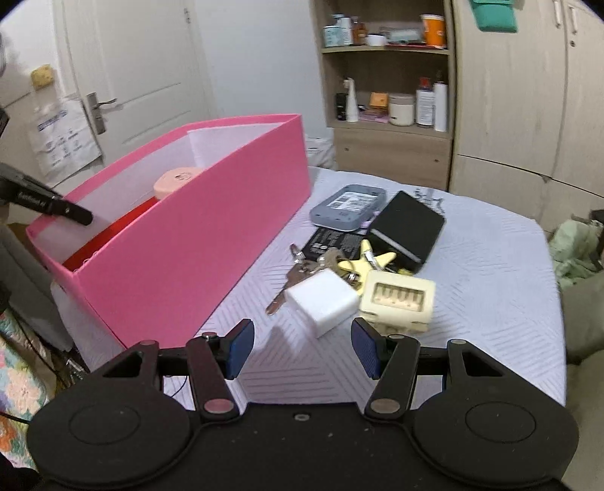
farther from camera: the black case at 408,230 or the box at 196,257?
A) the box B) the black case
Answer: B) the black case
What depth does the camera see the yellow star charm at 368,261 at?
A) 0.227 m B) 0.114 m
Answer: A) 0.227 m
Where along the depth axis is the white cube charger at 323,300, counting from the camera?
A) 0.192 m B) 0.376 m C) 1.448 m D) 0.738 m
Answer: A) 0.192 m
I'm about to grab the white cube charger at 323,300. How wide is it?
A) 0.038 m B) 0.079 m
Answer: A) 0.038 m
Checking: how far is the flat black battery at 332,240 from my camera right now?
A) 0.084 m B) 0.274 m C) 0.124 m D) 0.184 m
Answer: B) 0.274 m
